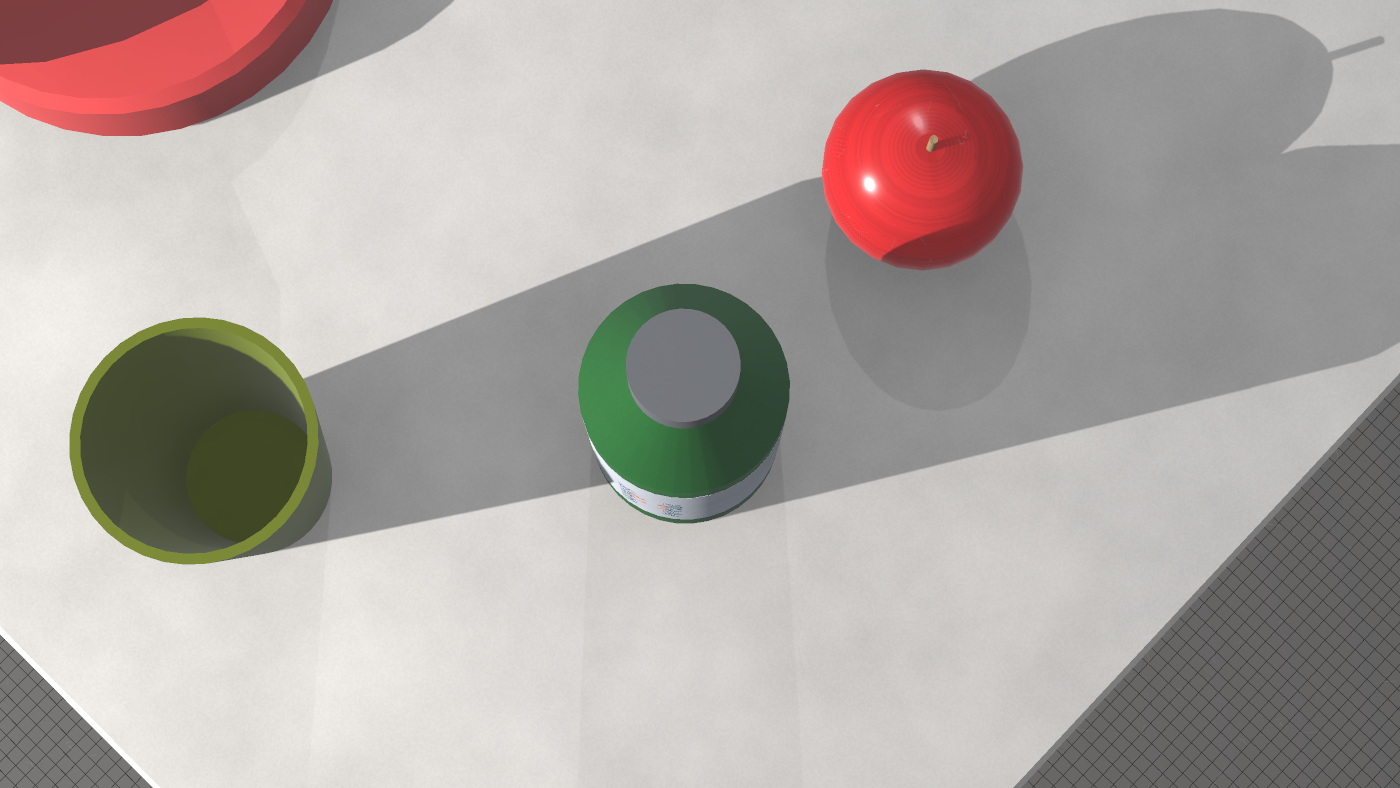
- nearer of the cup at (x=199, y=444) and the bottle at (x=684, y=401): The bottle
- breadth of the bottle at (x=684, y=401): 2.3 inches
